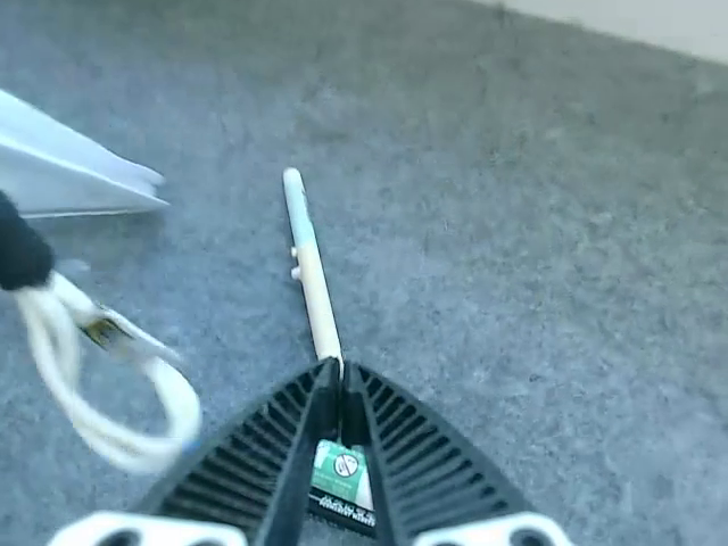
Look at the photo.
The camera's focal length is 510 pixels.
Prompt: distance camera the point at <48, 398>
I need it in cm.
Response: About 26.0 cm

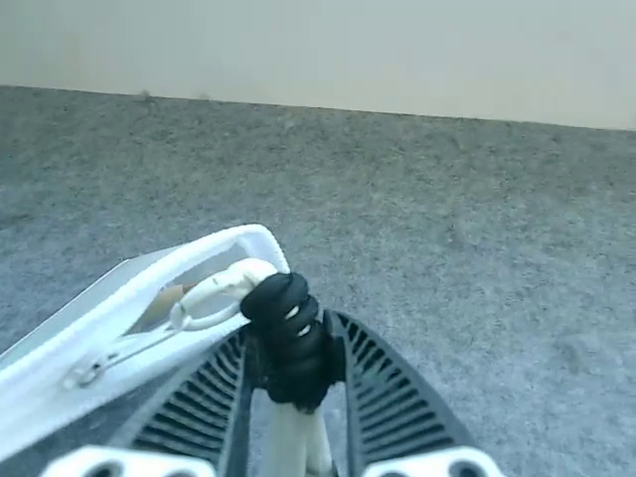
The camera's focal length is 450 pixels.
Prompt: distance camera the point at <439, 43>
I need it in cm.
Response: About 40.5 cm

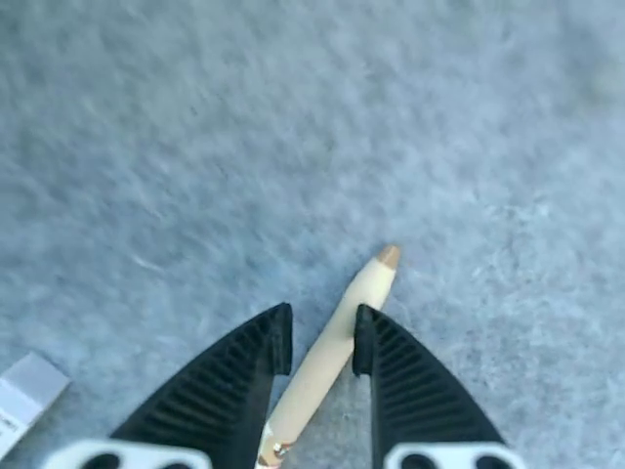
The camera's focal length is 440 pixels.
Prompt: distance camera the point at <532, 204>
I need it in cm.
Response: About 11.9 cm

